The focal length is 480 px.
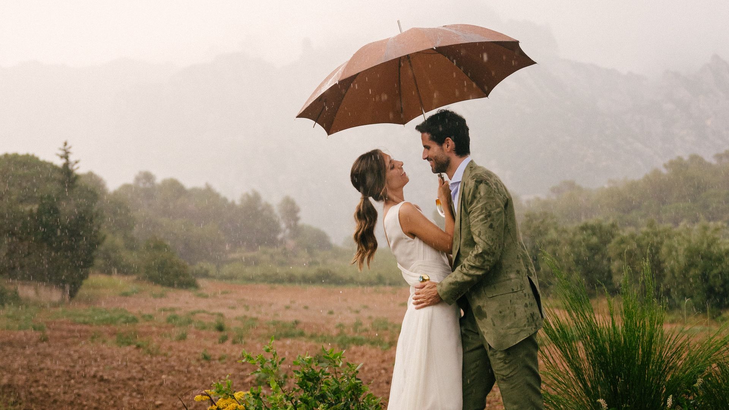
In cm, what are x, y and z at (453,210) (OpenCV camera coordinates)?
(48, 3, 256)

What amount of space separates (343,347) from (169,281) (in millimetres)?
8754

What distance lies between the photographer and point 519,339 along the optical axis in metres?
2.11

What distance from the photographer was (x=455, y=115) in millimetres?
2330

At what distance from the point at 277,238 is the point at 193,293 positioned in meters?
12.1

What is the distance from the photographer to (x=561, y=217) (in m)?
31.8

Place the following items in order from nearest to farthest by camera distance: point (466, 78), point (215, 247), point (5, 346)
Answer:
point (466, 78)
point (5, 346)
point (215, 247)

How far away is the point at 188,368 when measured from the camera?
855cm

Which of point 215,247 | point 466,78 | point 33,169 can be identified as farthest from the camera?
point 215,247

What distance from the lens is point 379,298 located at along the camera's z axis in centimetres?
1692

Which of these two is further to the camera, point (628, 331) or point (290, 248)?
point (290, 248)

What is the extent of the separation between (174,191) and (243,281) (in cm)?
1327

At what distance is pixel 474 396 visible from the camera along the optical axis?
2.37 metres

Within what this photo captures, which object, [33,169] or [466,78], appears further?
[33,169]

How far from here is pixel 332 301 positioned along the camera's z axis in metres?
16.4

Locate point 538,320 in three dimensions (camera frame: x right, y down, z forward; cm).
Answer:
(80, 53, 220)

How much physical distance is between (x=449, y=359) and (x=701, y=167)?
135 feet

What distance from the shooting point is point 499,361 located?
219 cm

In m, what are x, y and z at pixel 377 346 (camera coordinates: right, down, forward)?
(0.30, 3.13, 10.57)

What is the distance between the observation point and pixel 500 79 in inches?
119

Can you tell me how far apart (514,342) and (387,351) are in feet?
27.0

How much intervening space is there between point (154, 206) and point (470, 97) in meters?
27.5
